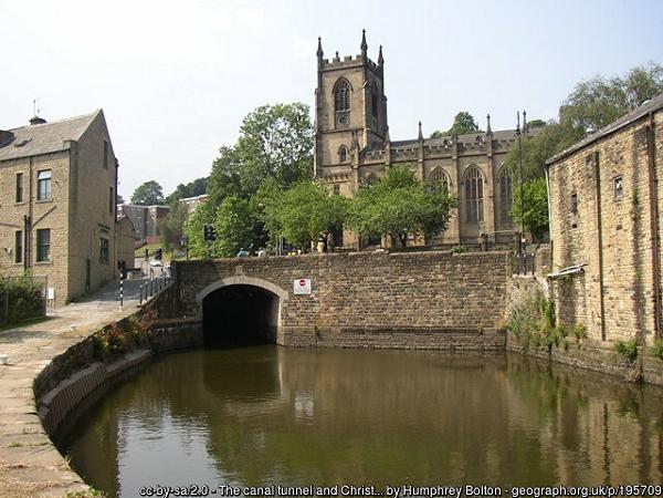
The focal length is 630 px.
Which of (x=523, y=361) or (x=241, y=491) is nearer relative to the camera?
(x=241, y=491)

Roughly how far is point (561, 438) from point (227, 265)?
64.3 ft

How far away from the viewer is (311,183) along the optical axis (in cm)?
4853

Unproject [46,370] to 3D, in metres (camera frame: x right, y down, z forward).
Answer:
(-6.18, 2.63, 13.70)

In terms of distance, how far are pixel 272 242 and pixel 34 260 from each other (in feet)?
79.4

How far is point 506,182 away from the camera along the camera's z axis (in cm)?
5609

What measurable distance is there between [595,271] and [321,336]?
41.4ft

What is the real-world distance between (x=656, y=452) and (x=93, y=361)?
579 inches

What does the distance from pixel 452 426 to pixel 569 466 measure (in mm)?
3301

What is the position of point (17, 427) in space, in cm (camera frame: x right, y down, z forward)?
(-443, 252, 890)

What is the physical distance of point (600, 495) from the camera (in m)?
9.34

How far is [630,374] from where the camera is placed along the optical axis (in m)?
17.0

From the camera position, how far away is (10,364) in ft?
46.3

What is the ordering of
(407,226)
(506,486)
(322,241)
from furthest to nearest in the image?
(407,226) → (322,241) → (506,486)

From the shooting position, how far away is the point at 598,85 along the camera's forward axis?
3362cm

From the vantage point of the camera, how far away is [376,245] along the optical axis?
176 feet

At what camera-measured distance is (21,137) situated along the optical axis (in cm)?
3228

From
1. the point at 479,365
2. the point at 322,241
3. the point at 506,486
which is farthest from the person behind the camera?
the point at 322,241

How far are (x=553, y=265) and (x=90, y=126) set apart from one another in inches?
857

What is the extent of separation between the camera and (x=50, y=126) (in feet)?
105

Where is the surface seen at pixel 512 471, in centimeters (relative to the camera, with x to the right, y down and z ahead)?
(302, 372, 1055)

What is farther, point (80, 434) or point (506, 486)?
point (80, 434)

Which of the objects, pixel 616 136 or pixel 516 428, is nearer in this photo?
pixel 516 428
